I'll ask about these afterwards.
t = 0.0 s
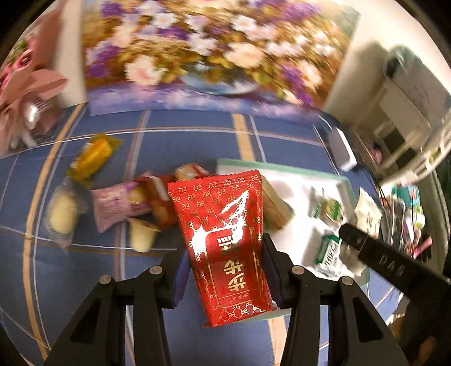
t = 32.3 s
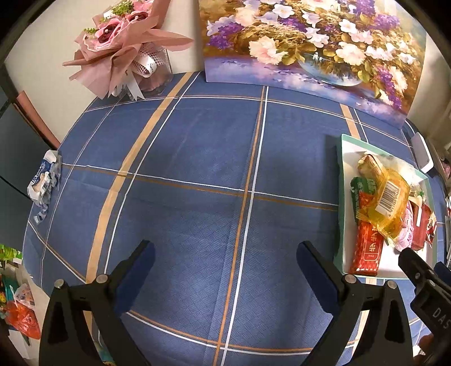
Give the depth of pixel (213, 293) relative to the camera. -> 188 millimetres
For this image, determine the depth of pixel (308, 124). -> 294 millimetres
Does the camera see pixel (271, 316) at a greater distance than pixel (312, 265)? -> Yes
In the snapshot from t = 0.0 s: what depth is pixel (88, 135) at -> 274 millimetres
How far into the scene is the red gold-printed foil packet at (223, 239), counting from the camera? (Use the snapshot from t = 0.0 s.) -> 103 millimetres
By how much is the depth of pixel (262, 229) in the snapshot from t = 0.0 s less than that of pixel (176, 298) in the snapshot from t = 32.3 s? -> 78 millimetres
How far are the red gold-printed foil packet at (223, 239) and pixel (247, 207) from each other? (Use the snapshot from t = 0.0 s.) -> 25 millimetres
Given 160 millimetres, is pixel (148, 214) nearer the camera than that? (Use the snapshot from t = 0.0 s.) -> No
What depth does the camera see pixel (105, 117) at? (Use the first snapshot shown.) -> 304 millimetres
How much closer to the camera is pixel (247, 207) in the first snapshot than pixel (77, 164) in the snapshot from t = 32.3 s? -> 207 millimetres
